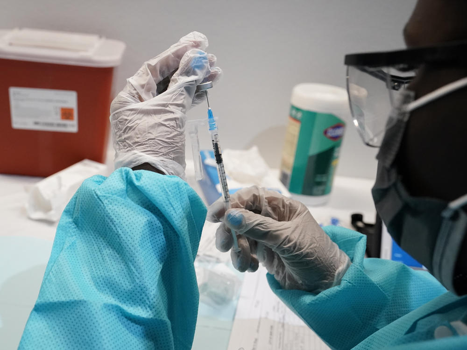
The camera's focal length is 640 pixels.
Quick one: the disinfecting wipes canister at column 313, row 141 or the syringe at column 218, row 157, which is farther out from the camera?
disinfecting wipes canister
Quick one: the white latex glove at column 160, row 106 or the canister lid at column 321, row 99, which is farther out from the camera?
canister lid
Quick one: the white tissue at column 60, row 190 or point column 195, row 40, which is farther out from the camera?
white tissue at column 60, row 190
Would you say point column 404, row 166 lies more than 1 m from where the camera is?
No
